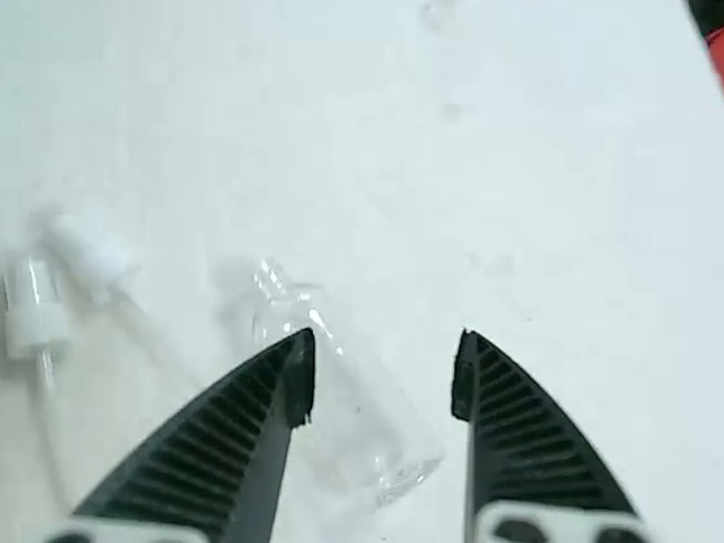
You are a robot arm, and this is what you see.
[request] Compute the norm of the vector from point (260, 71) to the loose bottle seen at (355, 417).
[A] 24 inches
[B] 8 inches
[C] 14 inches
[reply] B
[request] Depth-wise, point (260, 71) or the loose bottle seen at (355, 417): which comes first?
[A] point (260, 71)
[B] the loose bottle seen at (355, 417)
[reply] B
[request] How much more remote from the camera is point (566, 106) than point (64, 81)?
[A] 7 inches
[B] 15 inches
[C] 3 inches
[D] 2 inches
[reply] C
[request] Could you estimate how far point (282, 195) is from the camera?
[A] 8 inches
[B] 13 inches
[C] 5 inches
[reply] B
